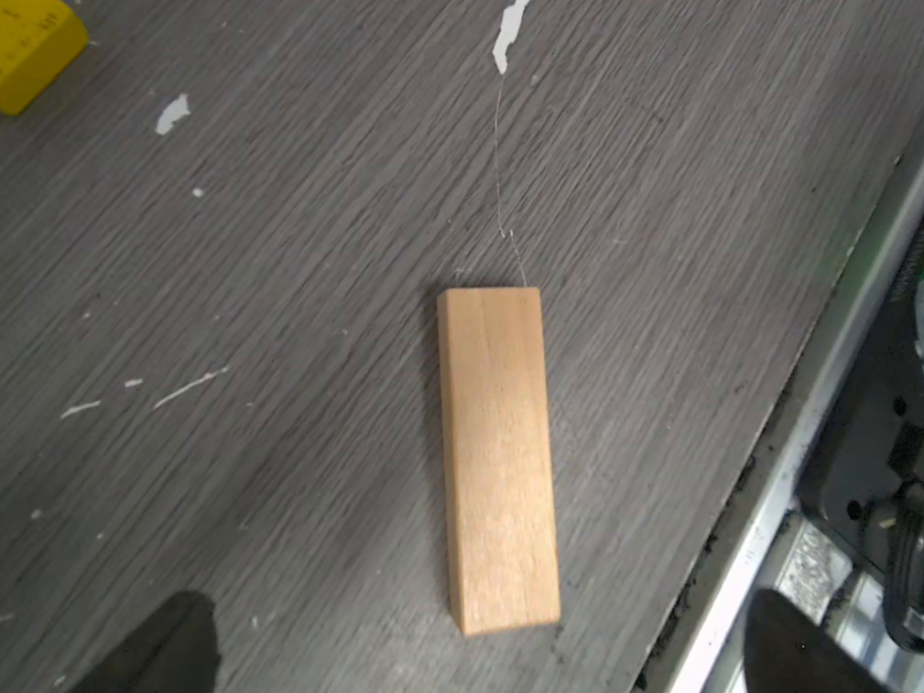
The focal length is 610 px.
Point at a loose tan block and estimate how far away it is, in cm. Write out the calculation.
Pixel: (501, 458)
Opposite edges: (443, 462), (551, 455)
Span in pixels = √((551 − 443)² + (462 − 455)²) = 108 px
Real span ≈ 3.2 cm
Depth = focal length × real span / span in pixels = 610 × 3.2 / 108 = 18.1 cm
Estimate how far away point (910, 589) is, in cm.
20.7
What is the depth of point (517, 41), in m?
0.211
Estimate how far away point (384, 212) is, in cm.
19.0
